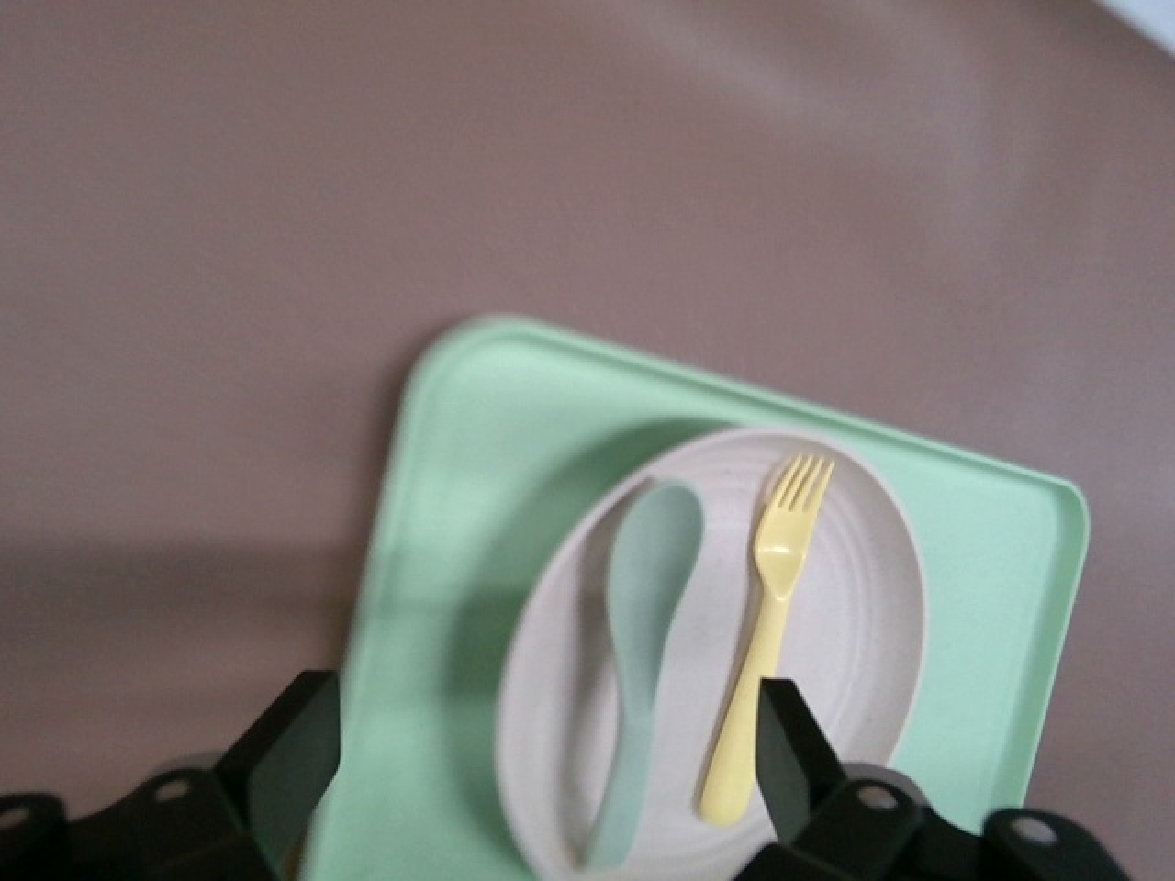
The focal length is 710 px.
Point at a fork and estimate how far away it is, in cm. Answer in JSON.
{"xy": [784, 527], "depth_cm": 28.9}
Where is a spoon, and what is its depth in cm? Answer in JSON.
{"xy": [658, 536], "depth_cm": 25.2}
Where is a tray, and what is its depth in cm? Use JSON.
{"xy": [527, 417], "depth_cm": 24.6}
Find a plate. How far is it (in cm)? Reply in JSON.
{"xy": [854, 637], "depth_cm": 31.8}
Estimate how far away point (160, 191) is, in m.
0.20
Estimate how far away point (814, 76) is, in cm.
29.3
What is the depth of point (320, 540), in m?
0.23
